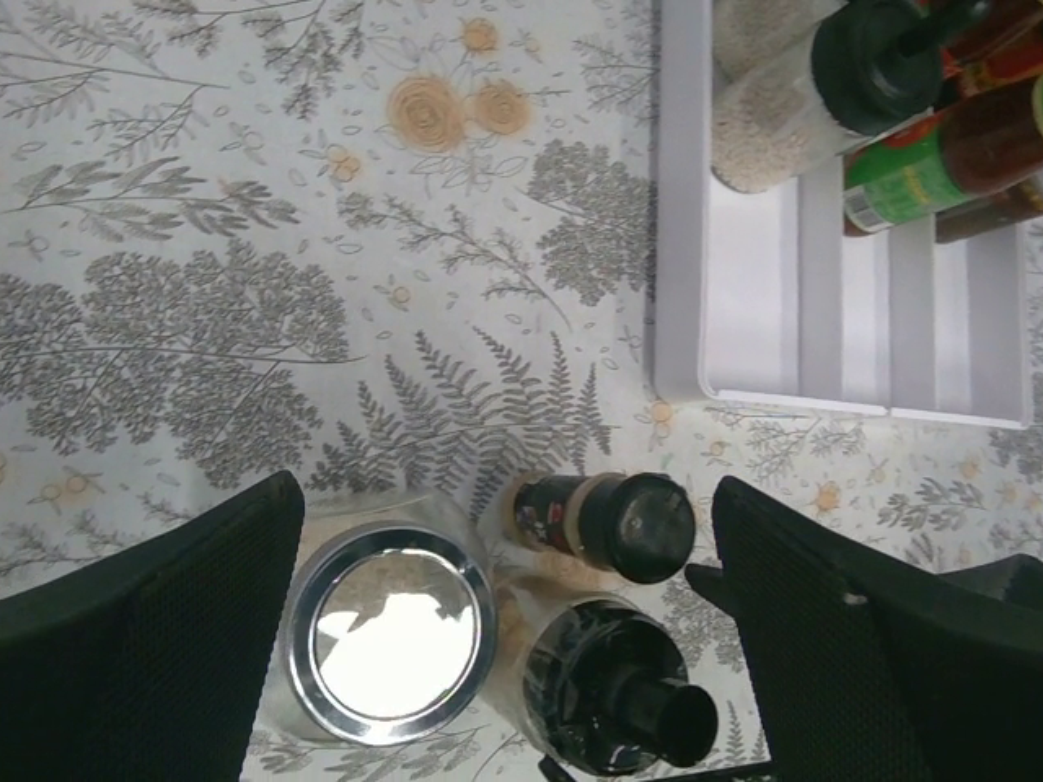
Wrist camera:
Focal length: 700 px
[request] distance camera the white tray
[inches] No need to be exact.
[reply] 17
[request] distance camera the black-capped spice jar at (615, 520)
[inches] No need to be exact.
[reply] 10
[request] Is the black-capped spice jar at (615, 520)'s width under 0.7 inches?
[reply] nope
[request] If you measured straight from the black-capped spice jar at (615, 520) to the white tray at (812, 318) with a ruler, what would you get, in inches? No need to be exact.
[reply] 9
